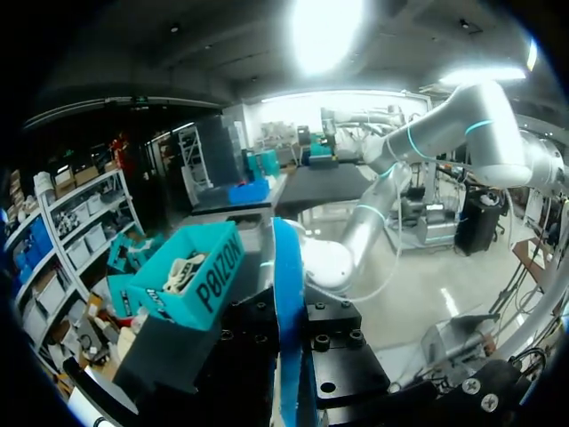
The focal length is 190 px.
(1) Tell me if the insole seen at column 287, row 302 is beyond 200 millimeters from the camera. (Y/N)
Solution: N
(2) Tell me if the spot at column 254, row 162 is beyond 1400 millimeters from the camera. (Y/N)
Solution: Y
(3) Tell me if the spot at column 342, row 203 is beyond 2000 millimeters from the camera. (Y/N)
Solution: N
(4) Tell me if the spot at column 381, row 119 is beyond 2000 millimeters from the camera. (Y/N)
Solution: N
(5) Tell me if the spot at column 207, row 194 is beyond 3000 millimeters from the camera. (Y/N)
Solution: N
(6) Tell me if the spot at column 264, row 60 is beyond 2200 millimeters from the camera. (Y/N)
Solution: Y
